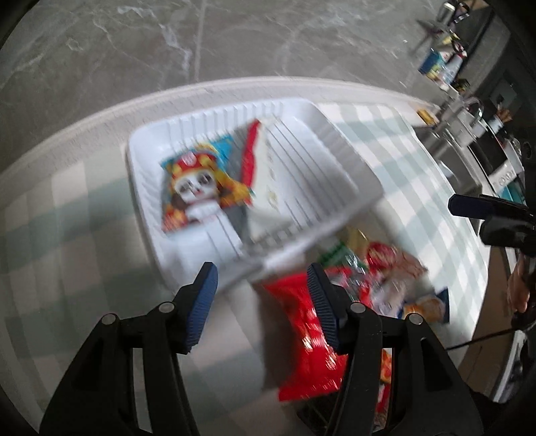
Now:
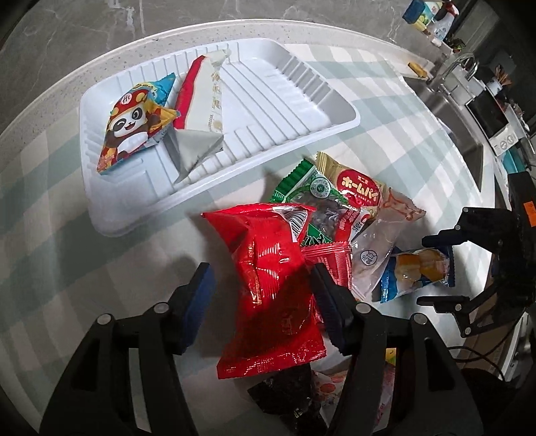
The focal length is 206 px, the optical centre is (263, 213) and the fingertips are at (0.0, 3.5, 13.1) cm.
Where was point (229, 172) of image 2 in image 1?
[286, 245]
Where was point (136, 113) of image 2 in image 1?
[205, 180]
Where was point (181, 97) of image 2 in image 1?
[244, 169]
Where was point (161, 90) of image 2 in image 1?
[224, 155]
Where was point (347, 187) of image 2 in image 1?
[371, 255]
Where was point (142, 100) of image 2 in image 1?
[210, 166]
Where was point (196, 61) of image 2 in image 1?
[252, 127]
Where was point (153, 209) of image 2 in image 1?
[223, 276]
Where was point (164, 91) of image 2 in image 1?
[226, 157]
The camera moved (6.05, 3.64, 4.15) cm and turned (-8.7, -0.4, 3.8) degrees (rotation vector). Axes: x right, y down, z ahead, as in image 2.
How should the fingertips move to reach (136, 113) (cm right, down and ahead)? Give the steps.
In image 1: (205, 180)
Lens distortion: too large to triangulate
Estimated depth ≈ 15.4 cm
Right of the camera ≈ -12.3 cm
Down from the camera ≈ -9.7 cm
From the fingertips = (right, down, depth) − fingertips = (-12.3, -9.7, 15.4) − (0.0, 3.5, 13.1) = (-12.3, -13.2, 2.3) cm
Between the fingers? no
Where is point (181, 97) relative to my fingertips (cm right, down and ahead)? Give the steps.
In image 1: (244, 169)
Lens distortion: too large to triangulate
Estimated depth ≈ 17.2 cm
Right of the camera ≈ -8.3 cm
Down from the camera ≈ -11.7 cm
From the fingertips = (right, down, depth) − fingertips = (-8.3, -11.7, 17.2) − (0.0, 3.5, 13.1) = (-8.3, -15.2, 4.1) cm
Between the fingers? no
